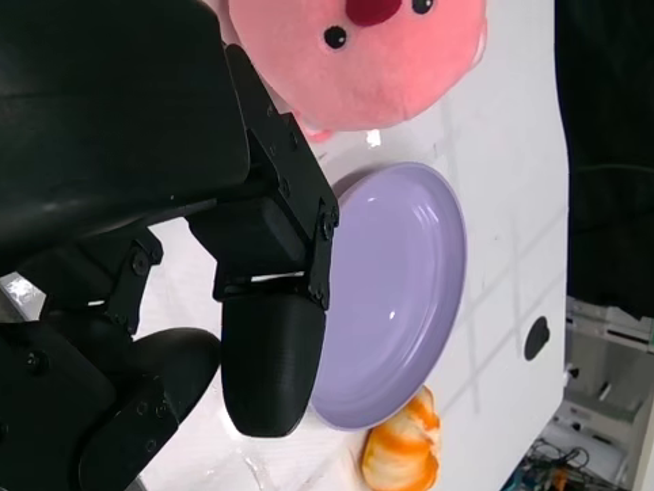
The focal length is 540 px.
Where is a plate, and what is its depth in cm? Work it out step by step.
Position in the image: (394, 292)
Edge pixels: (375, 424), (412, 162)
Size in pixels = sqrt((412 - 375)^2 + (424 - 162)^2) = 265 px
Physical size ≈ 20.7 cm
Depth = focal length * physical size / size in pixels = 540 * 20.7 / 265 = 42.2 cm
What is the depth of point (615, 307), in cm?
94.2
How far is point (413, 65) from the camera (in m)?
0.245
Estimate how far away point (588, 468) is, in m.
2.271
